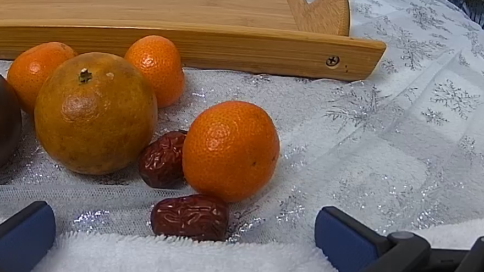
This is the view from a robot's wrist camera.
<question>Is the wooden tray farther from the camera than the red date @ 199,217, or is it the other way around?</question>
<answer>the wooden tray</answer>
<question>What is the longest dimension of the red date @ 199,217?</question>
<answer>2.8 centimeters</answer>
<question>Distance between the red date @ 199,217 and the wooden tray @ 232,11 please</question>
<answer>20.3 centimeters</answer>
